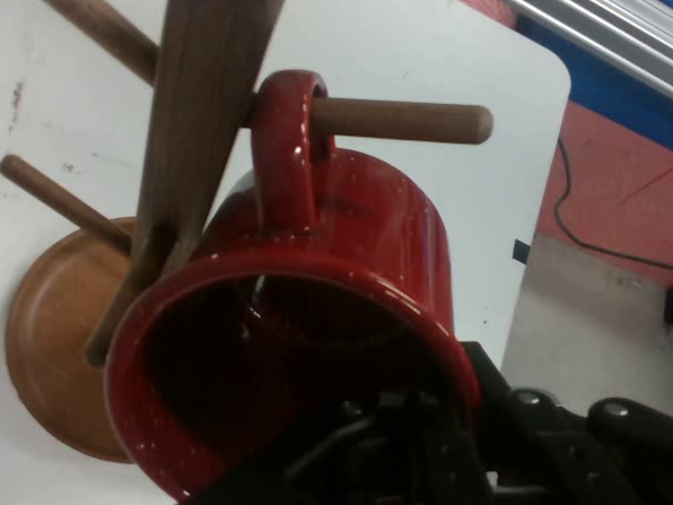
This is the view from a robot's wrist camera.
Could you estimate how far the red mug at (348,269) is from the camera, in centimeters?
13.5 centimeters.
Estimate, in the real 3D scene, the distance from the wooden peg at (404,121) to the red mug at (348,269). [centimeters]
4.6 centimeters.
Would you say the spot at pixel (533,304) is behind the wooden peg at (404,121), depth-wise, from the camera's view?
Yes.
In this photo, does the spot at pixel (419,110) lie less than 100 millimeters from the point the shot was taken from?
No.
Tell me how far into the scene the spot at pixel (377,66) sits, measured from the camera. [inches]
21.4 inches.
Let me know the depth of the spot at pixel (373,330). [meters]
0.220 meters.
